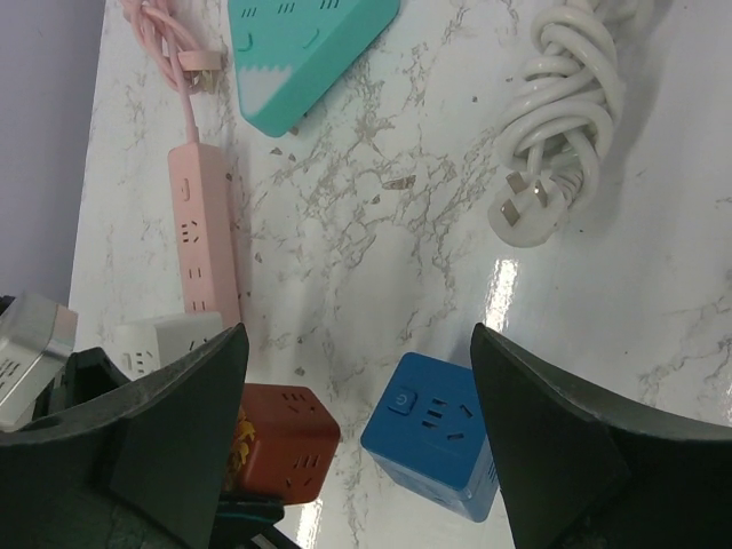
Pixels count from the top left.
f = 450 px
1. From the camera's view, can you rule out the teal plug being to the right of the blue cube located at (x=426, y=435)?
Yes.
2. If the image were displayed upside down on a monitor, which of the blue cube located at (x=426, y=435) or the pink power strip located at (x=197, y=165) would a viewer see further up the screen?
The blue cube.
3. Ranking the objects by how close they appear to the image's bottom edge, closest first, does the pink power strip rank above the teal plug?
Yes.
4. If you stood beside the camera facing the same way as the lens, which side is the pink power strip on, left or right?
Left.
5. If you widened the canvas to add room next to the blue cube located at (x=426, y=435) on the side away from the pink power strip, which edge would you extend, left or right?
Right.
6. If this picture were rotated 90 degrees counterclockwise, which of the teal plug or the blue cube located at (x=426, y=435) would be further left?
The teal plug.
